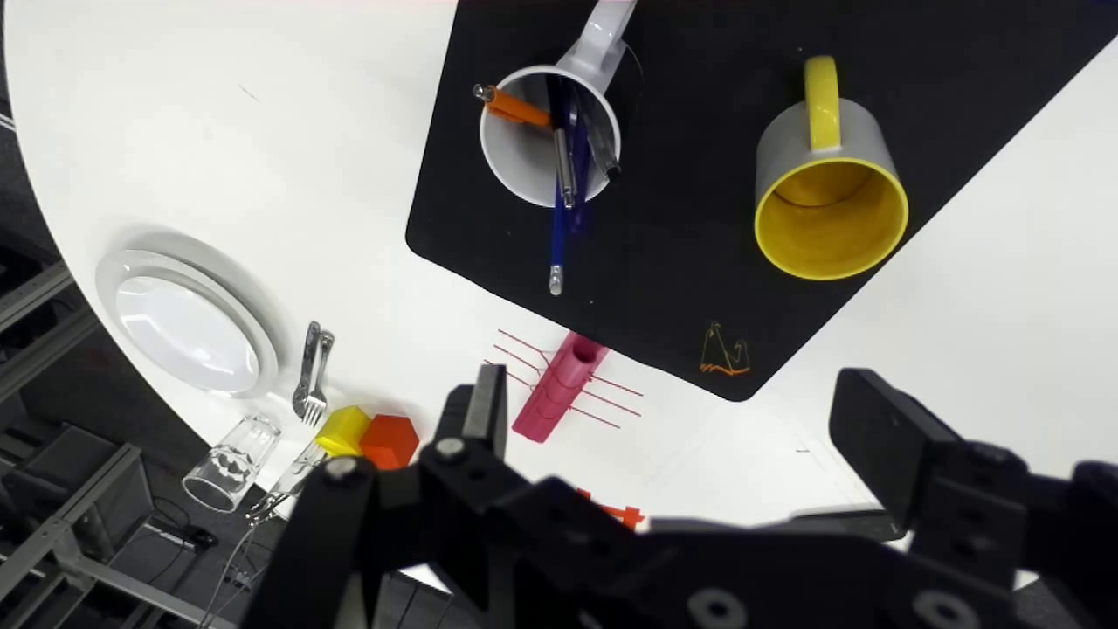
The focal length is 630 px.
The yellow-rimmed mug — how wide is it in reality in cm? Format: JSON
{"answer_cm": 7.7}
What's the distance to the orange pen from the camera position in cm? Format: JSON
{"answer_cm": 37.9}
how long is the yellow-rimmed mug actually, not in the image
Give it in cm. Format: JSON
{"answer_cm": 11.9}
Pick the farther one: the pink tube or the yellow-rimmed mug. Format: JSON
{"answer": "pink tube"}
